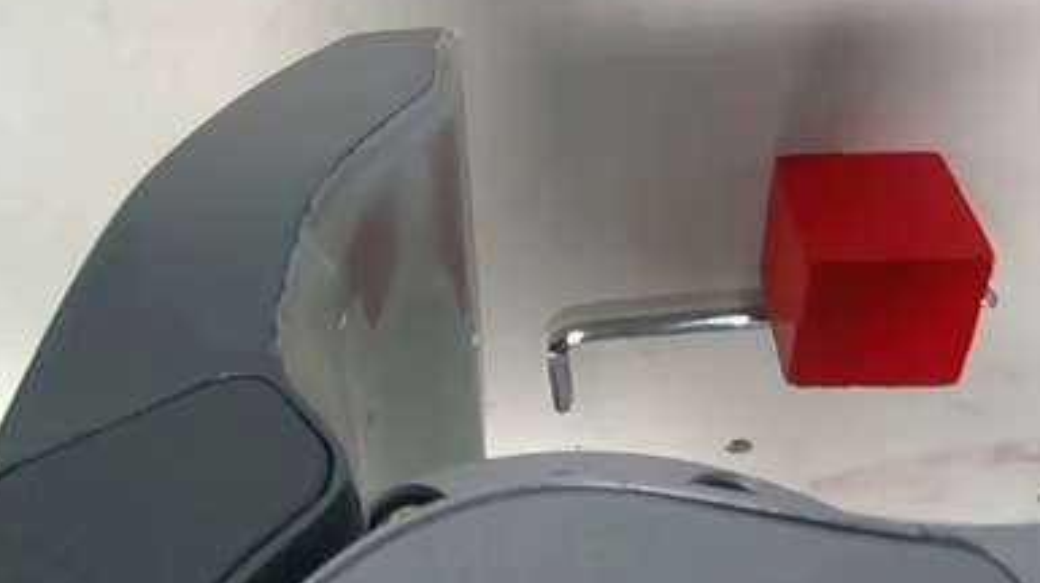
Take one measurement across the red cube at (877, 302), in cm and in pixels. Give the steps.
Real span ≈ 5.3 cm
Edges: (877, 155), (877, 384)
Span in the image = 384 - 155 = 229 px
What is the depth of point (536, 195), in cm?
26.8
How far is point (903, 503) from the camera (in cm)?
32.6
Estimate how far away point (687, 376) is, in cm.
30.0
